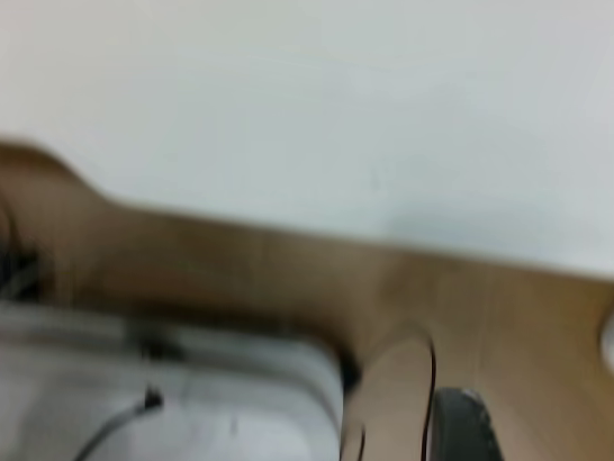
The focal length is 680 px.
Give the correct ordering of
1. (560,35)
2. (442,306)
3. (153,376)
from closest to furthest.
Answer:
(560,35) → (153,376) → (442,306)

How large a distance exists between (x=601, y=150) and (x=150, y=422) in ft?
1.173

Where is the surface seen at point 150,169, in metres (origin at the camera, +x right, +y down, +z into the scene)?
(-0.093, -0.037, 0.411)

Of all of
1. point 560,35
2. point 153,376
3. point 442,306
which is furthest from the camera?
point 442,306

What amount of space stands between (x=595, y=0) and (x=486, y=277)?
0.381 meters

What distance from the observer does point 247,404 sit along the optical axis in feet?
1.675

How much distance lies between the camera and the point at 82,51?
1.336 feet

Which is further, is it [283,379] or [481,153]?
[283,379]

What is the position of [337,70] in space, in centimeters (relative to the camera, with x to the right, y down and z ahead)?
(1.8, -9.3, 39.9)

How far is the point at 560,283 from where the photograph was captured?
71.6cm

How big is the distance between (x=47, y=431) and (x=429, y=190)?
33.1 centimetres

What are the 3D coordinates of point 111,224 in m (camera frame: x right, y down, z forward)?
(-0.207, -0.006, 0.732)

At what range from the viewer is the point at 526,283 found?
718 mm

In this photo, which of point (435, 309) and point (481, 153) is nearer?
point (481, 153)

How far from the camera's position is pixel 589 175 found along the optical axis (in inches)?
15.56

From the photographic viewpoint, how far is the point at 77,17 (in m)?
0.405

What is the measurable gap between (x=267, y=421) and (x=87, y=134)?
0.793ft

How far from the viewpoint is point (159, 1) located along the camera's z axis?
1.317 ft

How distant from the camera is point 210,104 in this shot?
1.330ft

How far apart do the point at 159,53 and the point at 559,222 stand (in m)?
0.253

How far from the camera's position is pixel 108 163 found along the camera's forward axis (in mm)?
413

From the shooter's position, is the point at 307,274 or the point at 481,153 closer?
the point at 481,153
